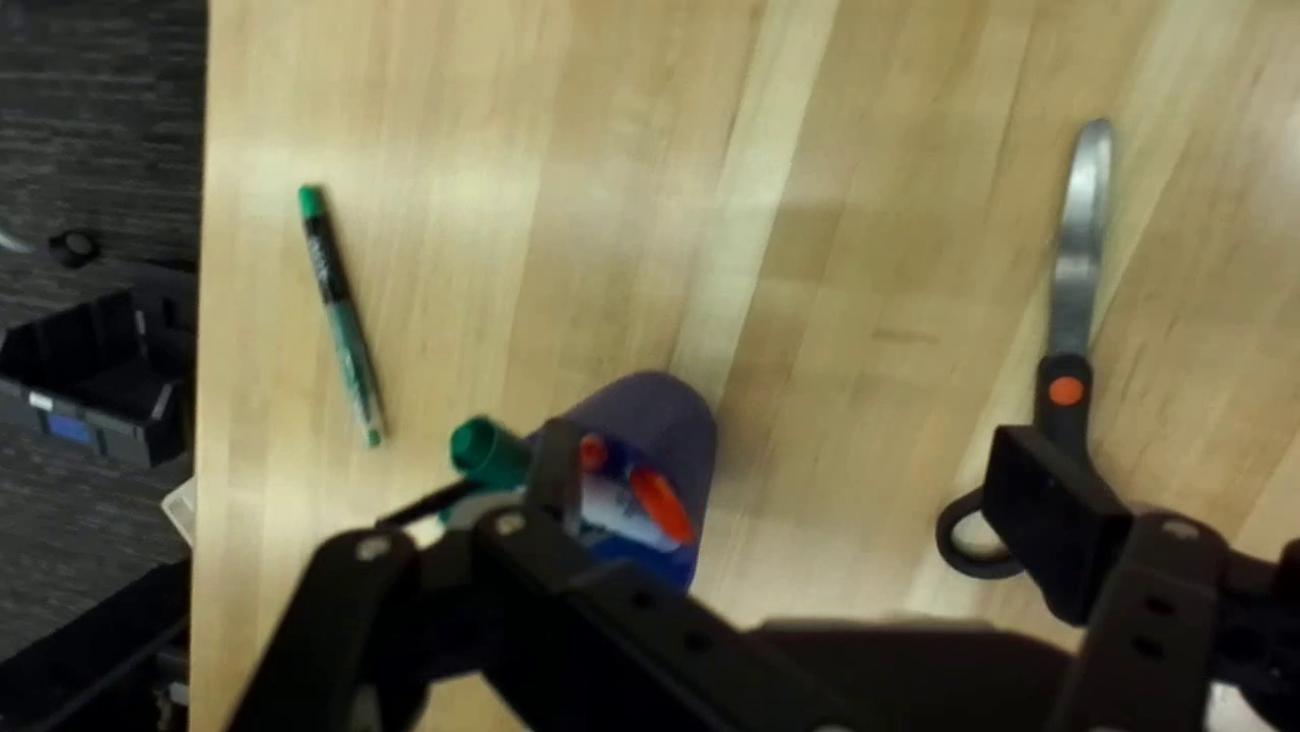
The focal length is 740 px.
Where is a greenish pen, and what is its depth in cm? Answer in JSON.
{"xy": [339, 315], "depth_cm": 37.7}
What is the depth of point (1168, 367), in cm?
29.4
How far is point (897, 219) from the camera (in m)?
0.306
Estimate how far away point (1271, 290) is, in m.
0.277
